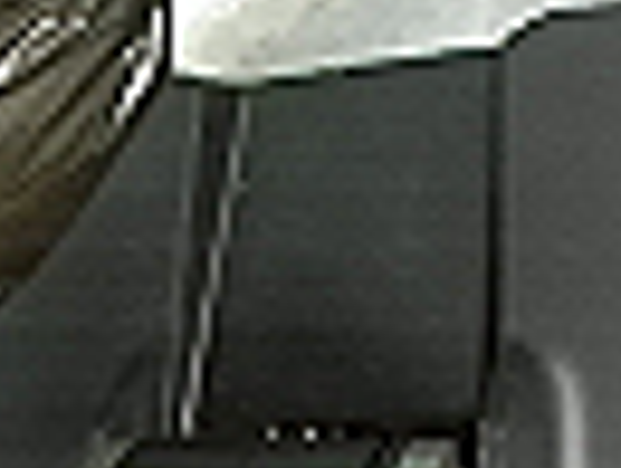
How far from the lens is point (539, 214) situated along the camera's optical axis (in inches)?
16.71

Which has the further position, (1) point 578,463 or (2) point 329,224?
(2) point 329,224

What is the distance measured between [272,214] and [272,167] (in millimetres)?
34

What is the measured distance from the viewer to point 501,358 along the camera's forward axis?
1.314 feet

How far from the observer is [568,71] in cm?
44.5

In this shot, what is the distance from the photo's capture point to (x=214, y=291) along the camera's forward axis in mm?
526

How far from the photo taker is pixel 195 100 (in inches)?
22.28

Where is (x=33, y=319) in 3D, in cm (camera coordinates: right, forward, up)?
(-17.1, 53.8, -5.4)

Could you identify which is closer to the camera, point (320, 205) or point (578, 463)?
point (578, 463)

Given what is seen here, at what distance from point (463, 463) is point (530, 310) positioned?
0.279ft

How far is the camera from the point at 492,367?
0.407 m

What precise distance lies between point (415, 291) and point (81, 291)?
20.7cm

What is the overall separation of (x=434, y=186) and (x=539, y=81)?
0.274 ft

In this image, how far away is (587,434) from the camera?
0.382 meters

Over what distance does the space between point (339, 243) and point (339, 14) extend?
15.36 inches

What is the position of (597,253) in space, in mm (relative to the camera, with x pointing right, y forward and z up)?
(137, 409, -9)

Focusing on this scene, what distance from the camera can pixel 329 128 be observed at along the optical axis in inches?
21.47

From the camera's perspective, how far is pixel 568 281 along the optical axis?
0.408m

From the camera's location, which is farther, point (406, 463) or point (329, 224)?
point (329, 224)

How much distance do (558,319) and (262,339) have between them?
17.7 cm

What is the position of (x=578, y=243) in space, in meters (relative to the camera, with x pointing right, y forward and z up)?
(0.129, 0.413, -0.005)
